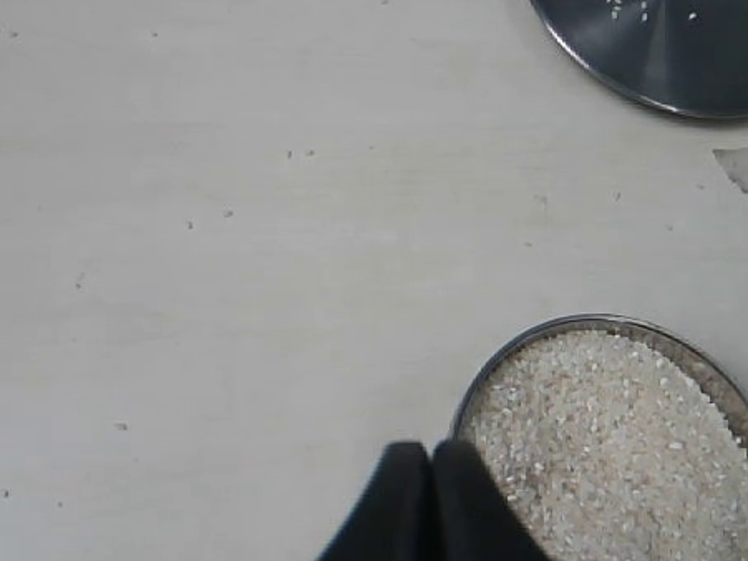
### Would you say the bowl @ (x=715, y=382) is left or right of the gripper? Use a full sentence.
Relative to the gripper, the bowl @ (x=715, y=382) is on the right.

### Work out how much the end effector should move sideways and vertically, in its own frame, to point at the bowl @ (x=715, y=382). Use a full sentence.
In the gripper's frame, pointing the fingers straight at the bowl @ (x=715, y=382) calls for a shift of 0.126 metres to the right and 0.091 metres down.

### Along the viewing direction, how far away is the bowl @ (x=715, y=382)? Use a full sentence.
The range from the camera to the bowl @ (x=715, y=382) is 0.353 metres.

